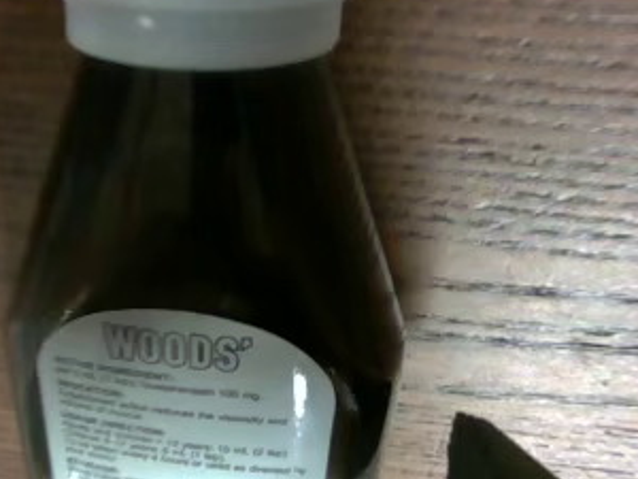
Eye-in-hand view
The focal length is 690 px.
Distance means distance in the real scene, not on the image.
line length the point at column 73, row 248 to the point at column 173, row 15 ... 28 mm
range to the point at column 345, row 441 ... 84 mm
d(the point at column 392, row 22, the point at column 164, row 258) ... 44 mm
